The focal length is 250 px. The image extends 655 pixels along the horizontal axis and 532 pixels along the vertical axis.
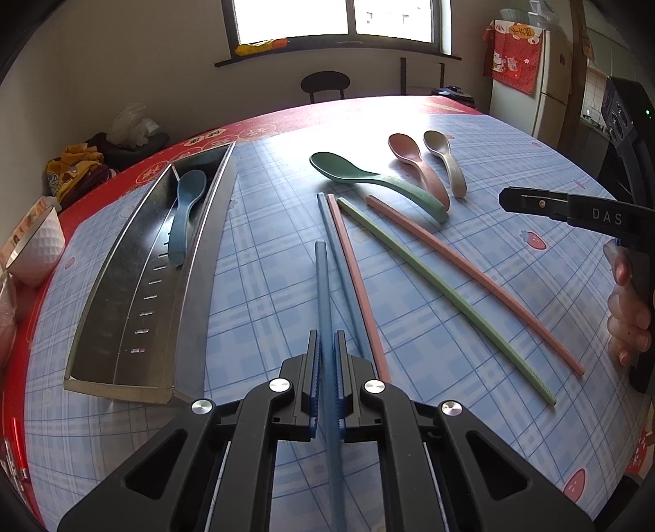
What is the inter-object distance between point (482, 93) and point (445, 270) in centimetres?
217.8

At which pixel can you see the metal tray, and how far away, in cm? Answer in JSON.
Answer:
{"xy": [123, 295], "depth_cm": 15.4}

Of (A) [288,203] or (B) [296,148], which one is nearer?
(A) [288,203]

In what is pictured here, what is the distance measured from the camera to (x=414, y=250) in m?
0.174

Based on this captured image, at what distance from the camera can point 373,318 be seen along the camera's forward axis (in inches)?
5.40

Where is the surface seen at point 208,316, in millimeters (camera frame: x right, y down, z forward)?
(-76, 28, 150)

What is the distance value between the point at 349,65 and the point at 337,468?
152.6cm

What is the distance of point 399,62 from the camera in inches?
41.88

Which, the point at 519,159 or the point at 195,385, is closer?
the point at 195,385

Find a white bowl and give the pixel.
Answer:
(37, 250)

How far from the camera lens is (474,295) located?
0.144 meters

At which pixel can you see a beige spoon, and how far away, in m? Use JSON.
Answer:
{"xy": [446, 162], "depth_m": 0.229}

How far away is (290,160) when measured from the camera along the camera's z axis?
11.52 inches

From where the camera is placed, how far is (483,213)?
0.651 ft

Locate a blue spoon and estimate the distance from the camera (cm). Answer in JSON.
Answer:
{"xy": [186, 213], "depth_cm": 19.9}

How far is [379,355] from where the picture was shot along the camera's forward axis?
122 mm

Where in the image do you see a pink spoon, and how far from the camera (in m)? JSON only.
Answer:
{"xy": [414, 162], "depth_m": 0.233}

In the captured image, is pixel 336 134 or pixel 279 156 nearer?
pixel 279 156

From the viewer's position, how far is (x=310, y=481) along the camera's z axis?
0.283 feet

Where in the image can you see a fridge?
[549, 82]

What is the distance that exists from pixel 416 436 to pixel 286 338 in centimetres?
9.8

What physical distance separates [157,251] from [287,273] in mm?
139

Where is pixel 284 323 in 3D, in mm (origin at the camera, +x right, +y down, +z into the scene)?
(-24, 30, 145)
